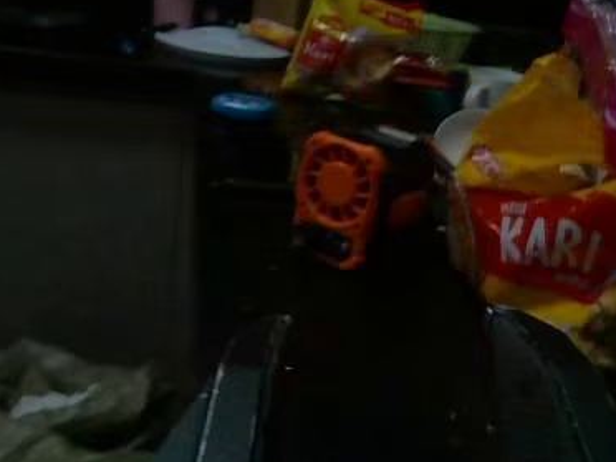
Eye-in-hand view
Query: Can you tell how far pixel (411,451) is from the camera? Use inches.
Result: around 11.4 inches
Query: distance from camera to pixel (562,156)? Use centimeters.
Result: around 40.9 centimeters
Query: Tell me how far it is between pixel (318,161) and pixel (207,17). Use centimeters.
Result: around 92.4 centimeters
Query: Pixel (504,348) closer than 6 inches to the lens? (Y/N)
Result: Y
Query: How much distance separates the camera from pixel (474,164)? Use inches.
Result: around 17.5 inches
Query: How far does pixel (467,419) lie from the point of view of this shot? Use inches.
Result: around 12.5 inches
